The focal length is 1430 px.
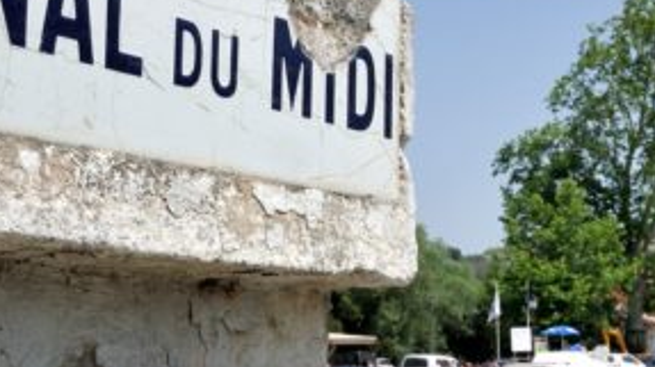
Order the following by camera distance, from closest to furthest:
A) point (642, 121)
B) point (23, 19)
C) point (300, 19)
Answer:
point (23, 19), point (300, 19), point (642, 121)

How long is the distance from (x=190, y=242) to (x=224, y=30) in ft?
1.46

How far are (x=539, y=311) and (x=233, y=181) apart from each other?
46929 millimetres

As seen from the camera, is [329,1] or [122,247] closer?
[122,247]

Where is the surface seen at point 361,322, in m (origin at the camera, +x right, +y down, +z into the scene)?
(1.04, 4.16, 43.29)

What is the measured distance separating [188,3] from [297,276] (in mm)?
646

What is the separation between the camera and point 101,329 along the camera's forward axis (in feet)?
9.16

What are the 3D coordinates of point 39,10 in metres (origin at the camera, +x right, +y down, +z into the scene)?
(-0.49, -0.30, 2.50)

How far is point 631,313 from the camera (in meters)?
53.4

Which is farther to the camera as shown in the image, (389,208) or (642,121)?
(642,121)

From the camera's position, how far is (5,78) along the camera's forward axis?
244 cm

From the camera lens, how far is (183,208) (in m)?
2.73

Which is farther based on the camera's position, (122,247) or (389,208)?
(389,208)

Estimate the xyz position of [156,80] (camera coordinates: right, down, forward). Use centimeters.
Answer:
(-32, -19, 271)

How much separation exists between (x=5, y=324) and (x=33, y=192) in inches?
11.6

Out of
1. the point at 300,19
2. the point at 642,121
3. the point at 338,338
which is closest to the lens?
the point at 300,19

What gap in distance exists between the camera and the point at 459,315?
4693 cm

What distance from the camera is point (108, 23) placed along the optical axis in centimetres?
263

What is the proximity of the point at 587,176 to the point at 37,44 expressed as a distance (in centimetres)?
5121

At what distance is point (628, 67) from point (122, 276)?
5058 cm

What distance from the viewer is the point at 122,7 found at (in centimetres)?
267

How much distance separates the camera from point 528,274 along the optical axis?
47612mm

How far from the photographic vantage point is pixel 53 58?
8.26 feet
